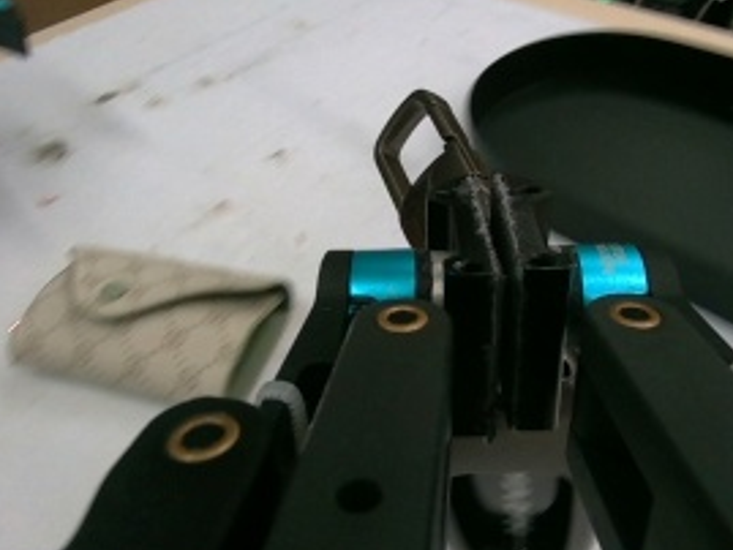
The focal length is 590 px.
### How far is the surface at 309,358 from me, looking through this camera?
8.3 centimeters

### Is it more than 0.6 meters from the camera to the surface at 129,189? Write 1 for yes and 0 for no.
0

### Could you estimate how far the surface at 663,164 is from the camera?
29.9 centimeters

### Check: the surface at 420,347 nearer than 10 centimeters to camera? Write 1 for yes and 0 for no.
1

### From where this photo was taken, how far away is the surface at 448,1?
47.7 centimeters

